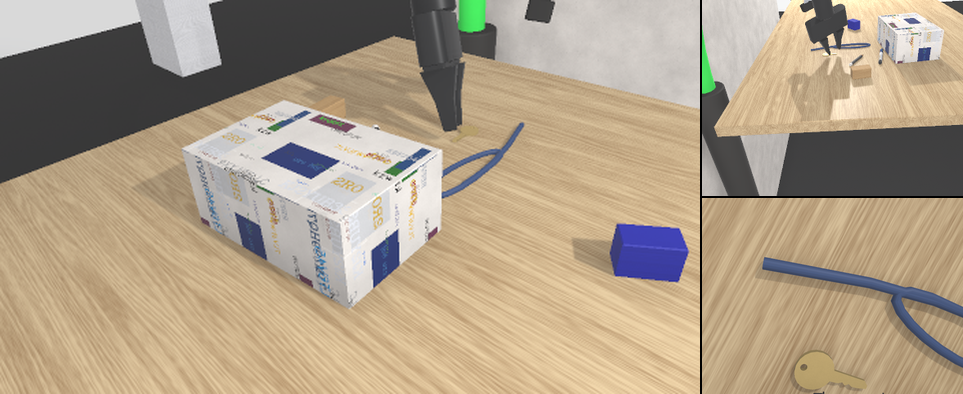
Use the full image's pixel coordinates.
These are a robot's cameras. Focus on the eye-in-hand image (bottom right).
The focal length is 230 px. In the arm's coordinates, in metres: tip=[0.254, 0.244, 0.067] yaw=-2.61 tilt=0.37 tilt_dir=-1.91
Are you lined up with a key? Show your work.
Key: pixel (822, 372)
Going straight down, the gripper lands at: (847, 389)
Offset right in the image ~ -0.016 m
Offset up in the image ~ 0.015 m
Image right, in the arm's axes = (cos(yaw), sin(yaw)) = (cos(-2.61), sin(-2.61)) = (-0.862, -0.507)
Image up, in the arm's axes = (-sin(yaw), cos(yaw)) = (0.507, -0.862)
Move = offset right * image right + offset up * image up = -0.016 * (-0.862, -0.507) + 0.015 * (0.507, -0.862) = (0.021, -0.005) m
Target = tip + move = (0.254, 0.244) + (0.021, -0.005) = (0.275, 0.239) m
Length of the move = sqrt(0.021**2 + (-0.005)**2) = 0.022 m
Lined up (within 0.02 m)? 0.022 >= 0.02, so no
